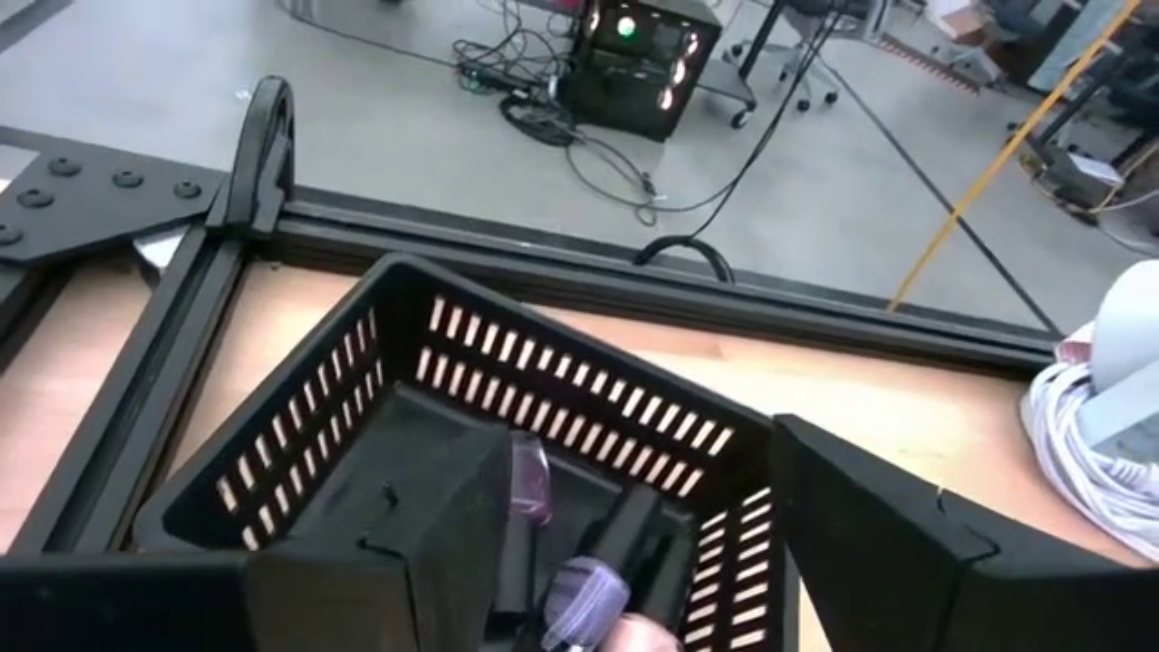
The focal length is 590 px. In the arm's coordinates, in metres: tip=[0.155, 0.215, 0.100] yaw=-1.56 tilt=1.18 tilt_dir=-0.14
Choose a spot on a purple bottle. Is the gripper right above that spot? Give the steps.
Purple bottle: at (584, 594)
Going straight down, the gripper lands at: (507, 614)
Error right in the picture ~ 0.021 m
Error up in the picture ~ 0.006 m
Picture right, in the arm's axes = (cos(yaw), sin(yaw)) = (cos(-1.56), sin(-1.56)) = (0.011, -1.000)
Picture up, in the arm's axes = (-sin(yaw), cos(yaw)) = (1.000, 0.011)
Move = error right * picture right + error up * picture up = 0.021 * (0.011, -1.000) + 0.006 * (1.000, 0.011) = (0.006, -0.021) m
Target = tip + move = (0.155, 0.215) + (0.006, -0.021) = (0.161, 0.194) m
Distance to move = sqrt(0.006**2 + (-0.021)**2) = 0.022 m
Lined up (within 0.02 m)? 0.022 >= 0.02, so no
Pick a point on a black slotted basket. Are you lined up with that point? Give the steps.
Black slotted basket: at (455, 364)
Going straight down, the gripper lands at: (507, 614)
Error right in the picture ~ -0.030 m
Error up in the picture ~ 0.084 m
Picture right, in the arm's axes = (cos(yaw), sin(yaw)) = (cos(-1.56), sin(-1.56)) = (0.011, -1.000)
Picture up, in the arm's axes = (-sin(yaw), cos(yaw)) = (1.000, 0.011)
Move = error right * picture right + error up * picture up = -0.030 * (0.011, -1.000) + 0.084 * (1.000, 0.011) = (0.084, 0.031) m
Target = tip + move = (0.155, 0.215) + (0.084, 0.031) = (0.239, 0.246) m
Distance to move = sqrt(0.084**2 + 0.031**2) = 0.090 m
Lined up (within 0.02 m)? 0.090 >= 0.02, so no
